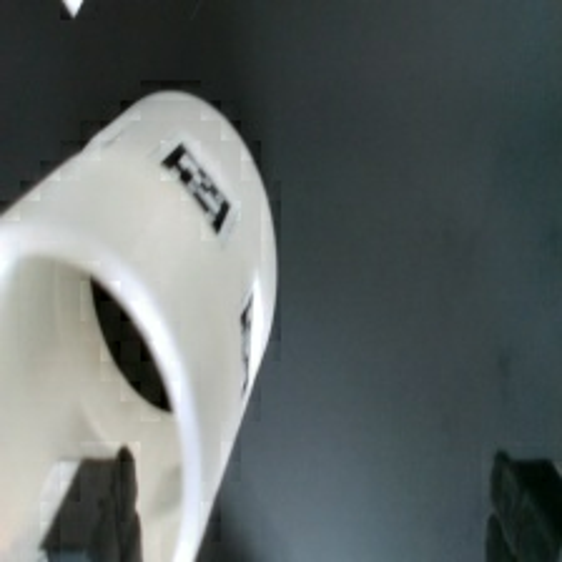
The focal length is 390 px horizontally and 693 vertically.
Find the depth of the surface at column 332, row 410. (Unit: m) 0.189 metres from the camera.
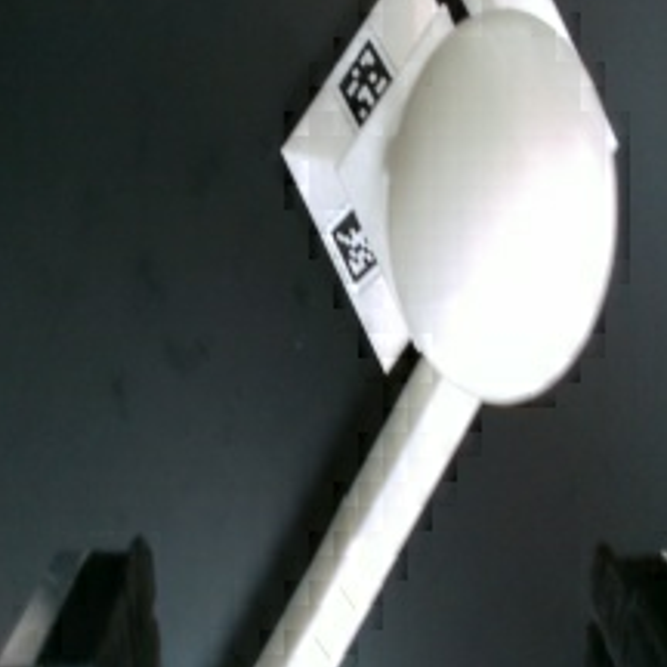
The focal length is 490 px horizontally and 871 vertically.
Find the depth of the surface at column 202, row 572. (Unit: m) 0.273 metres from the camera.
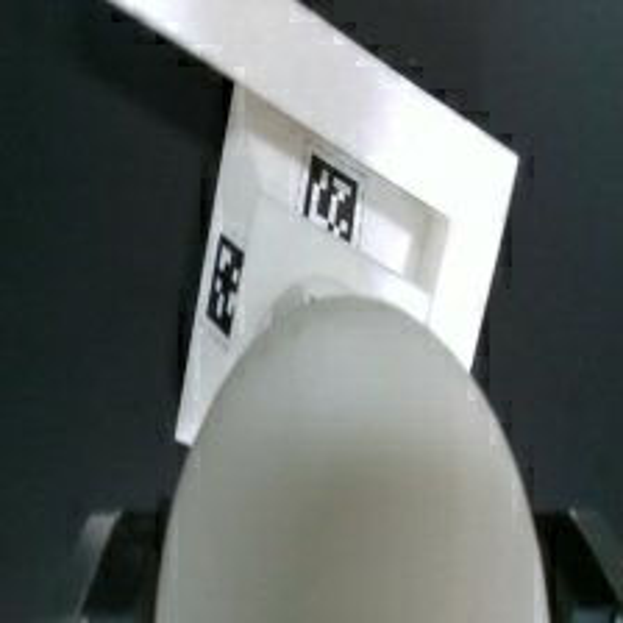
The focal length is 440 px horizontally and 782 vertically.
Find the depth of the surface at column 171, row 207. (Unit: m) 0.186 metres from the camera.
